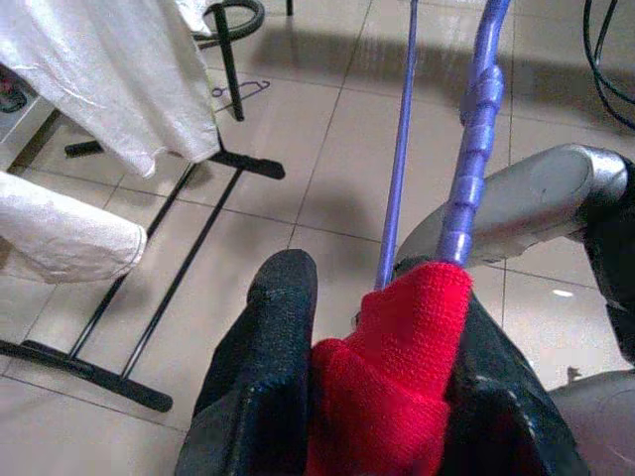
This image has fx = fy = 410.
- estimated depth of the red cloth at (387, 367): 6.1 cm
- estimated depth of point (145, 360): 92.5 cm
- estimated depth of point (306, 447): 6.2 cm
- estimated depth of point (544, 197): 34.5 cm
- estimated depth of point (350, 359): 6.7 cm
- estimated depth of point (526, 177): 36.1 cm
